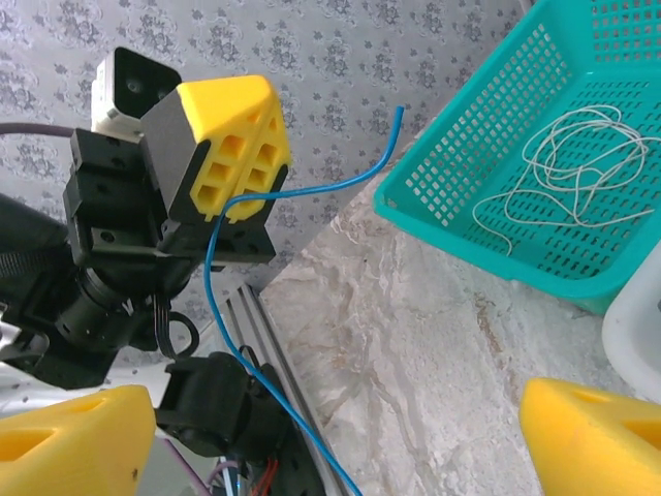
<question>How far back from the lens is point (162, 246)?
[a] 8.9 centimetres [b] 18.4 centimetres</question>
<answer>b</answer>
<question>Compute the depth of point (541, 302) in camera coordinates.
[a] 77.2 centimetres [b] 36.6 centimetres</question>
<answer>b</answer>
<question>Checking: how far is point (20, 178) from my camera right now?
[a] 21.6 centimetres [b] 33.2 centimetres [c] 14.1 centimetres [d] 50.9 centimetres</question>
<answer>d</answer>
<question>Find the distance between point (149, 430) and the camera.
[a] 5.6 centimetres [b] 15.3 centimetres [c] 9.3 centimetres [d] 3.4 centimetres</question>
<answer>c</answer>
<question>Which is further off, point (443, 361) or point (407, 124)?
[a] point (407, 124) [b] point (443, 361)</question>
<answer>a</answer>
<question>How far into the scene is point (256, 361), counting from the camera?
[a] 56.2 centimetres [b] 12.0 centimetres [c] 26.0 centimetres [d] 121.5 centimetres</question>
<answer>a</answer>
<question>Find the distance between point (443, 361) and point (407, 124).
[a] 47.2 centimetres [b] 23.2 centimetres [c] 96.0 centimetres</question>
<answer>a</answer>
